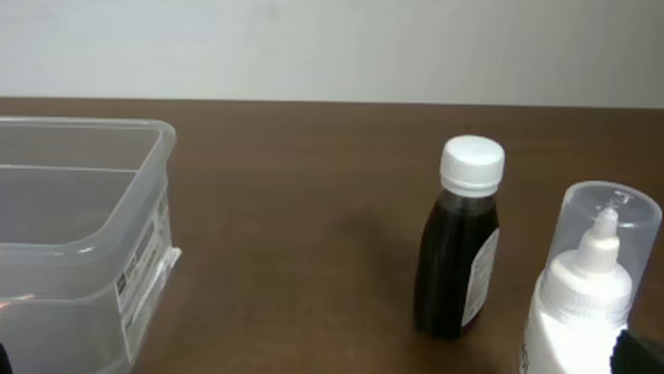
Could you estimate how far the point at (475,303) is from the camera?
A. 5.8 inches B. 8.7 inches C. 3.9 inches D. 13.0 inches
D
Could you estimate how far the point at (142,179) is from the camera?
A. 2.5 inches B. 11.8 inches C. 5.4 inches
B
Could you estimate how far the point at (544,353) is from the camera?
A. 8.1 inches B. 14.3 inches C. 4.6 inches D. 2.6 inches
A
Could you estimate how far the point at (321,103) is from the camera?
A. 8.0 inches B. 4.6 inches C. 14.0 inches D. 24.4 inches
D
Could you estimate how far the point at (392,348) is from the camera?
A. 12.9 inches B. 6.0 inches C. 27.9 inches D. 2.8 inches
A
